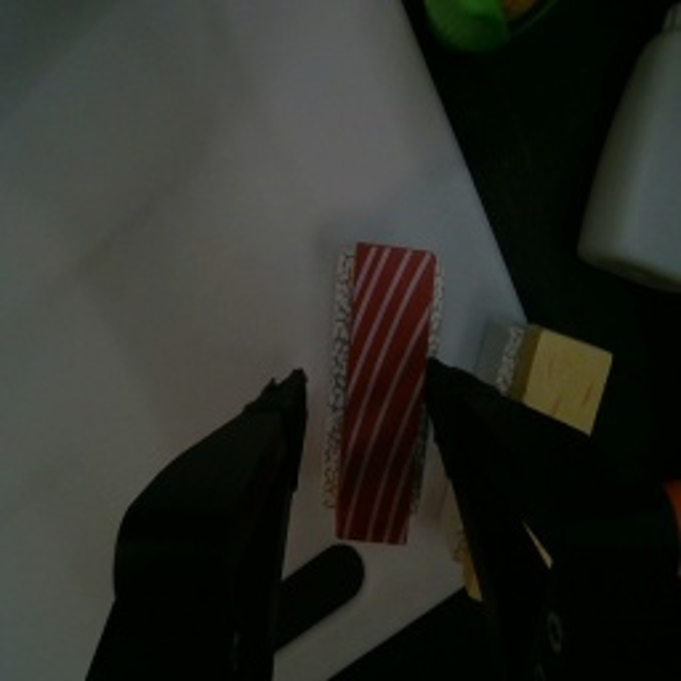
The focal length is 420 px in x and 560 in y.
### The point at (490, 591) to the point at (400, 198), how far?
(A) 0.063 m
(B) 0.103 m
B

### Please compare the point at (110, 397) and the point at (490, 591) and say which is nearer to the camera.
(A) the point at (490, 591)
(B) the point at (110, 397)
A

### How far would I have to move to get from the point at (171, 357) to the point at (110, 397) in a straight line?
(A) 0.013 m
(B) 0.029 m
B

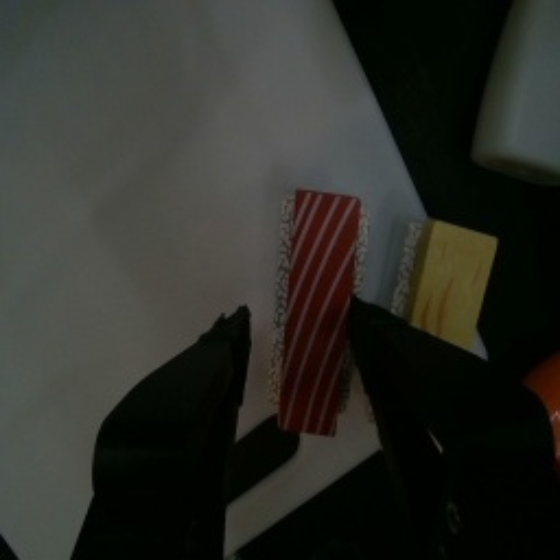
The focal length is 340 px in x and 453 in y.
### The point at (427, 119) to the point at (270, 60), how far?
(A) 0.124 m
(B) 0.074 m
B

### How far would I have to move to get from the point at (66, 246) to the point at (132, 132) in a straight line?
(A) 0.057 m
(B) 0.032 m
A

